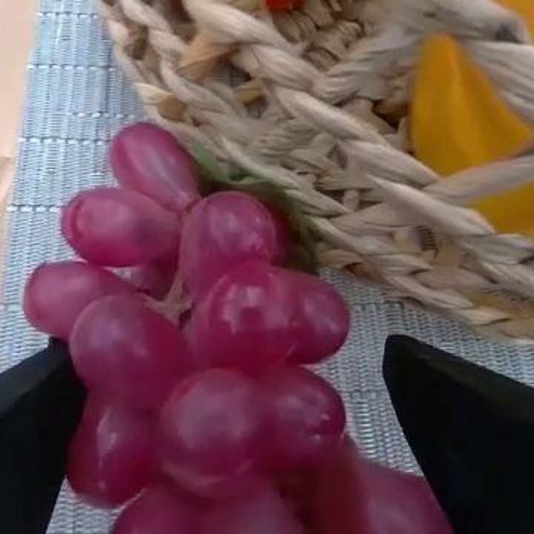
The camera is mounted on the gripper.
In the wrist image, what vertical offset does the basket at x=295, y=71 have from the end effector's pointing axis? Roughly is fine.
Answer:
up 6 centimeters
